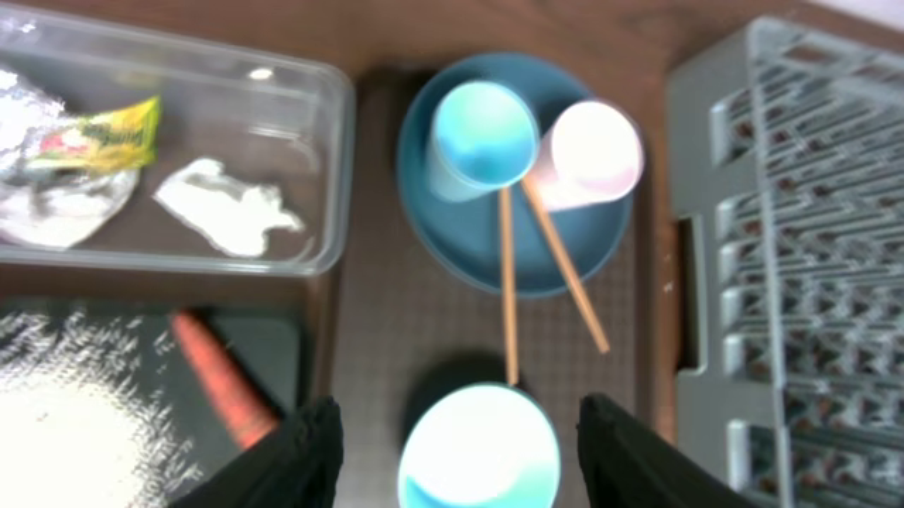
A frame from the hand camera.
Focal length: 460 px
Q1. Is the pink cup at (585, 174) left or right of the robot hand?
[A] left
[B] right
A1. [B] right

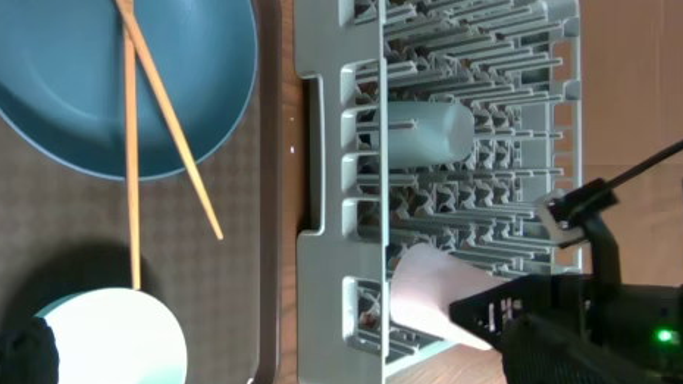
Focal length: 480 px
Q2. Is the blue plate at (35, 15) left or right of the robot hand?
[A] right
[B] left
A2. [B] left

